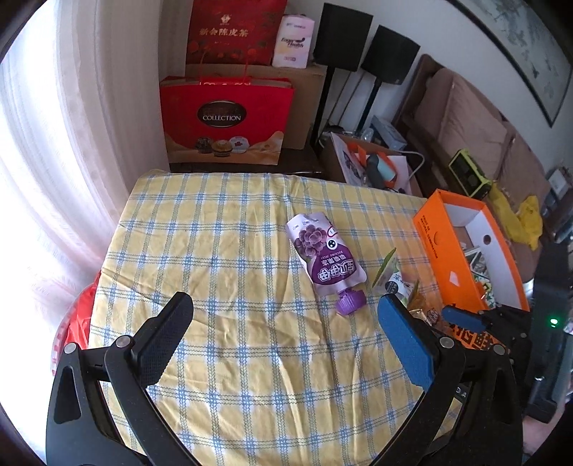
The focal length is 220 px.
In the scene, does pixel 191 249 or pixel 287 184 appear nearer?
pixel 191 249

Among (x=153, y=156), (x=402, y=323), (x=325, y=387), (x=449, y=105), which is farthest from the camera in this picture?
(x=449, y=105)

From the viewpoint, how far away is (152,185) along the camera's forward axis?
0.271 m

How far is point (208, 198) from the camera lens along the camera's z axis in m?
0.274

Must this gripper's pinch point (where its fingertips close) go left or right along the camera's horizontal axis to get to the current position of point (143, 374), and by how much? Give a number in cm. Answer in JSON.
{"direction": "left", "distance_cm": 4.8}

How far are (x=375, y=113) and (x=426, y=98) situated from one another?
0.934 feet

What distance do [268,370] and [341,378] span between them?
72 mm

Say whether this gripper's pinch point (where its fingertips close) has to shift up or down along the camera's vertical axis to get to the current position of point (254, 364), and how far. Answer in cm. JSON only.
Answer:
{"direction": "down", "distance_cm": 8.4}

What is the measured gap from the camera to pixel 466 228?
1.141ft

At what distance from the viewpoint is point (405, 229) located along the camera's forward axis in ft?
1.021

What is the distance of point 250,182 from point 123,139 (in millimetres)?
214

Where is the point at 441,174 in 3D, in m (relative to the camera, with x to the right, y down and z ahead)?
(0.525, -0.191, 0.592)

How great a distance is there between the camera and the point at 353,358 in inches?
7.45

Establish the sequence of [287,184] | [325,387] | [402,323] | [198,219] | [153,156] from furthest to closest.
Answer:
[153,156] > [287,184] > [198,219] > [325,387] > [402,323]

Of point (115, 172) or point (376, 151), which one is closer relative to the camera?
point (115, 172)

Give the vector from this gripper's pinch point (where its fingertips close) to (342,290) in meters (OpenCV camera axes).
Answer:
(0.058, 0.024, 0.082)

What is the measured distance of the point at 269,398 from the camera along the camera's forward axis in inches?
6.10

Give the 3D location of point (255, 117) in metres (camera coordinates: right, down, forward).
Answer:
(-0.069, -0.273, 0.475)

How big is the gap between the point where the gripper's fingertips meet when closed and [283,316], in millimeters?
90

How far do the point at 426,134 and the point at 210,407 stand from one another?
1.049 meters

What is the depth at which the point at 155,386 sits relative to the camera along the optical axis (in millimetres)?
139

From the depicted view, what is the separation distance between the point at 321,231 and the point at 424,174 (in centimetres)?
66.8

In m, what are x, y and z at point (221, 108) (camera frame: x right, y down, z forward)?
(-0.144, -0.283, 0.437)

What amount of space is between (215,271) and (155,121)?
316 mm

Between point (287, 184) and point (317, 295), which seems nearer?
point (317, 295)

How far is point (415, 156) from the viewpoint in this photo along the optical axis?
0.741m

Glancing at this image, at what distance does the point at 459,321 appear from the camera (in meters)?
0.164
